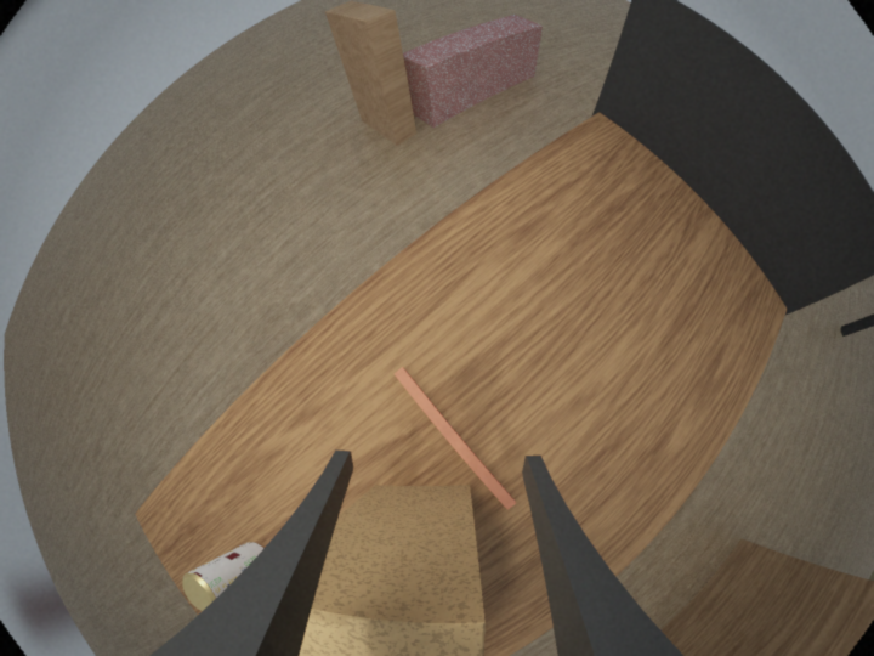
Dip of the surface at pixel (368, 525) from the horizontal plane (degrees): 90 degrees
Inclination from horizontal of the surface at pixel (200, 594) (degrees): 1 degree
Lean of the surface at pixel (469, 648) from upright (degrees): 90 degrees
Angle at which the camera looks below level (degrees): 75 degrees
